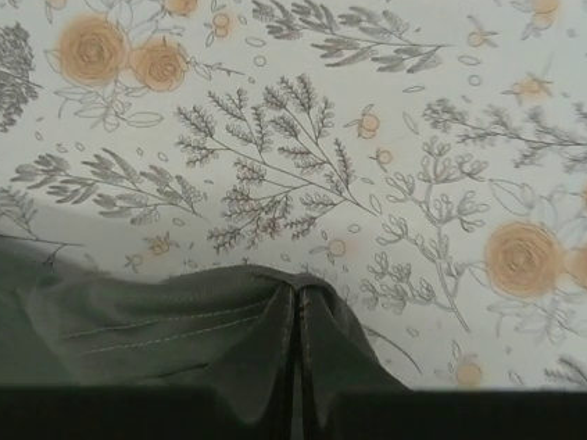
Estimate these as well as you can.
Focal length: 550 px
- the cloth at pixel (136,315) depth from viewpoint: 27.8 cm
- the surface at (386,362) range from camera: 28.3 cm
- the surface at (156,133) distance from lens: 30.1 cm
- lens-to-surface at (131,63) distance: 30.5 cm
